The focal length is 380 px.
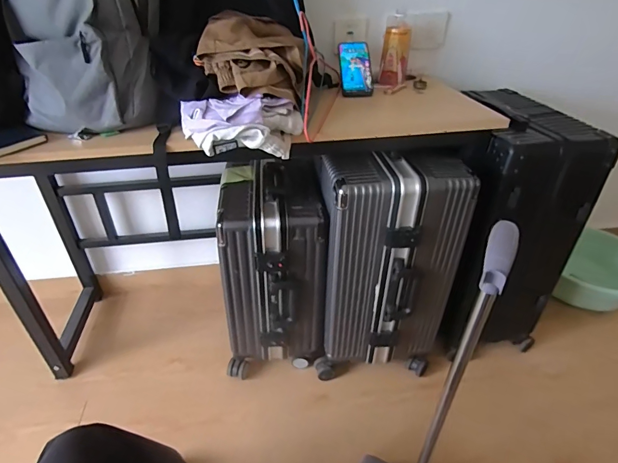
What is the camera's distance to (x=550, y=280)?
104.9 centimetres

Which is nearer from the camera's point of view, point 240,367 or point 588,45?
point 240,367

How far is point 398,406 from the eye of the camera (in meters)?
1.072

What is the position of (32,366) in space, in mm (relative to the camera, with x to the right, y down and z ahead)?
(-820, 399, 1074)

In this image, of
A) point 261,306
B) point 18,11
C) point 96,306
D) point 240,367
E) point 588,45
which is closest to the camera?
point 18,11

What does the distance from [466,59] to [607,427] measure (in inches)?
58.65

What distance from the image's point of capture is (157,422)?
101.0cm

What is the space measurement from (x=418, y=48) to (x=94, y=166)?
0.875 m

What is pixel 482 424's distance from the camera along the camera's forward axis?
103.8 cm

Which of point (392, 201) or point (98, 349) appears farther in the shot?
point (98, 349)

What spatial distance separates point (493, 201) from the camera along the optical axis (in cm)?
86.8

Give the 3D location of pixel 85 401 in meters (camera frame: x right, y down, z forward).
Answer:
(-0.625, 0.473, 1.028)

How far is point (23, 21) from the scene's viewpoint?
0.658 meters

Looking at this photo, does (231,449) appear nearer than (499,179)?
No

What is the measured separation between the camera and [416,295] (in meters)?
0.948

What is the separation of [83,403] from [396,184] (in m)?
1.015

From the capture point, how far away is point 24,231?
1.021 meters

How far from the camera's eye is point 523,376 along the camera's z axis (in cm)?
120.3

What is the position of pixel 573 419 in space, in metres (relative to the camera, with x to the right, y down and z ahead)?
(0.718, 0.512, 1.129)

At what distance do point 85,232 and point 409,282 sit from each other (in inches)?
38.73

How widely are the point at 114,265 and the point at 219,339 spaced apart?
1.526 feet

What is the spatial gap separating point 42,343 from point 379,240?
0.928 metres

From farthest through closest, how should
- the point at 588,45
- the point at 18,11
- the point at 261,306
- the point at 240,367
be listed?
the point at 588,45, the point at 240,367, the point at 261,306, the point at 18,11
